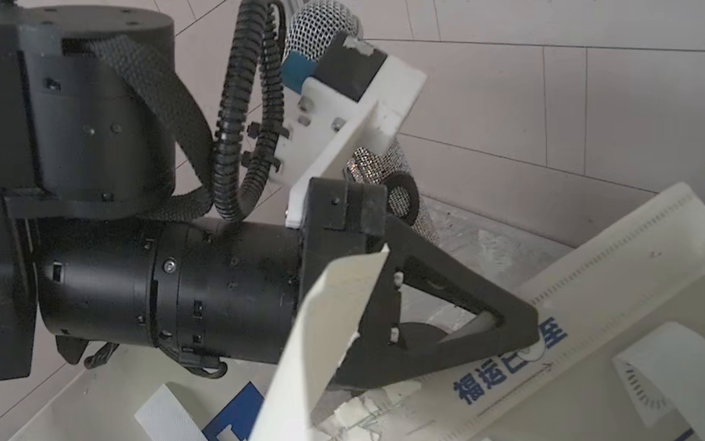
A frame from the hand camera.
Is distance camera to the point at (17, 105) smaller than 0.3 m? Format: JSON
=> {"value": true}
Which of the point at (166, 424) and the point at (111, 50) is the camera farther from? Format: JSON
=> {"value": "point at (166, 424)"}
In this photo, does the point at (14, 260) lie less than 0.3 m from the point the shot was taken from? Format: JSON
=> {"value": true}
